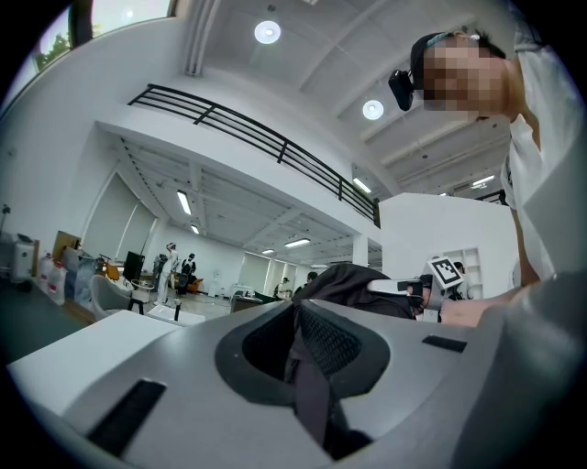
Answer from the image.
Operator: Estimate how far from the lens the surface at x=393, y=215 is.
a: 5.73 m b: 3.13 m
Robot: b: 3.13 m
Operator: Determine whether the surface at x=211, y=176 is positioned at a distance of less than 5 m from the camera.
a: Yes b: No
Robot: a: Yes
Operator: How far back from the lens is the surface at x=388, y=193?
a: 7.90 m b: 4.70 m
Robot: b: 4.70 m
Operator: how far is the surface at x=393, y=215 from the surface at x=271, y=150 in real life
a: 6.27 m b: 3.27 m c: 0.89 m d: 1.71 m
Robot: b: 3.27 m
